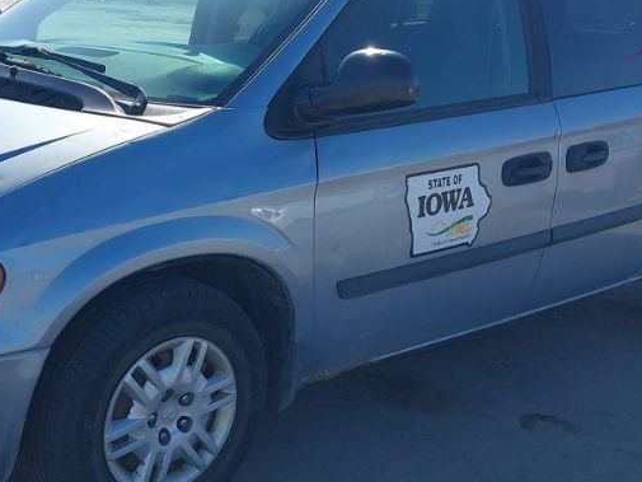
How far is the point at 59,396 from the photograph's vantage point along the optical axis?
3105mm

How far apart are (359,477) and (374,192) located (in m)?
1.00

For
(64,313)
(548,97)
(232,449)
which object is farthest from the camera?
(548,97)

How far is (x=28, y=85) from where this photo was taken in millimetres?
3652

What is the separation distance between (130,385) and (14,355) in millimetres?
409

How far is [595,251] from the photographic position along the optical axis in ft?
16.0

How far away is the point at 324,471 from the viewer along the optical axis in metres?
4.01

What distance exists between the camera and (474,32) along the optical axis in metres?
4.28

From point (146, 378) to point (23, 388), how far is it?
416 millimetres

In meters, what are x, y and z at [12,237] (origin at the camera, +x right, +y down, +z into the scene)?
(-0.82, -0.01, 2.95)

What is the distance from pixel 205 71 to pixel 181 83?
93 mm

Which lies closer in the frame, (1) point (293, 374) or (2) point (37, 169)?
(2) point (37, 169)

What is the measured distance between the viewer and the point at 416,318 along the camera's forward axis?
13.6 feet

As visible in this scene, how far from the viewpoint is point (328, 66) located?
3.73 m

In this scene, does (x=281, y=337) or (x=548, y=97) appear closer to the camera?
(x=281, y=337)

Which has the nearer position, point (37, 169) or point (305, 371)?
point (37, 169)

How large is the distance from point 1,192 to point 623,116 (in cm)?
275

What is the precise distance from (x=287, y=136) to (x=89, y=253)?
811 millimetres

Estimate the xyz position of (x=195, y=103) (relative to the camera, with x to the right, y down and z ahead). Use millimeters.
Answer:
(-394, -430, 3538)

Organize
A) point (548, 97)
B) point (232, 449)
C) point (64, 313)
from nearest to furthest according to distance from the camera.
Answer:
point (64, 313), point (232, 449), point (548, 97)

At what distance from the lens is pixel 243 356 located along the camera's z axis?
140 inches

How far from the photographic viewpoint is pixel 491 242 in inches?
169

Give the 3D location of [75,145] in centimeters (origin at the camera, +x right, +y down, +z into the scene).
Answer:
(-70, -27, 321)
